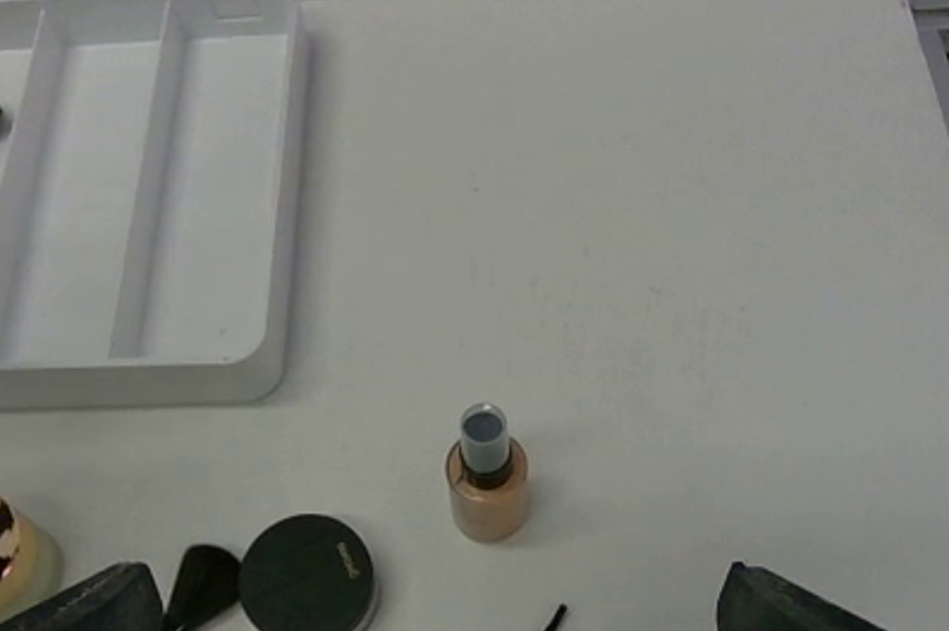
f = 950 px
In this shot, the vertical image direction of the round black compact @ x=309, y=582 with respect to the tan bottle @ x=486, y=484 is down.
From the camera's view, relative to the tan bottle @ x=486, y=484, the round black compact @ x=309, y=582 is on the left.
